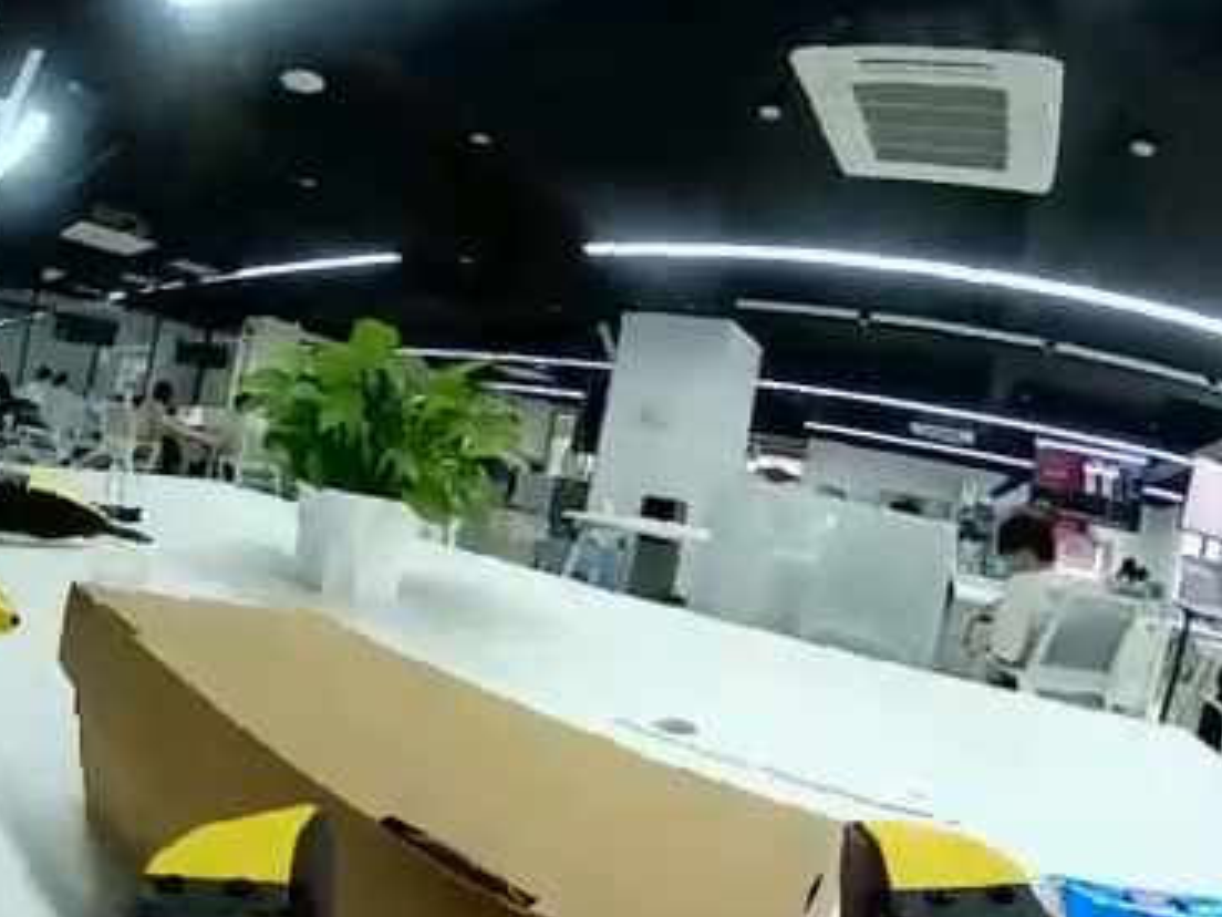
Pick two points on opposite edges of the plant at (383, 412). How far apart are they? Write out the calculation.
Real span ≈ 16.8 cm
Opposite edges: (360, 489), (401, 353)
Apparent span = √((401 - 360)² + (489 - 353)²) = 142 px
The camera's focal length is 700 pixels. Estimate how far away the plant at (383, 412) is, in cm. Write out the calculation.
Depth = focal length · real span / apparent span = 700 · 16.8 / 142 = 82.8 cm
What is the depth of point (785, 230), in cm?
358.8
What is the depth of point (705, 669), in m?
0.796
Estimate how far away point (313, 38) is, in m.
2.353
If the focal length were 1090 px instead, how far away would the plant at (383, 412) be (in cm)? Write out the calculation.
Depth = focal length · real span / apparent span = 1090 · 16.8 / 142 = 129.0 cm
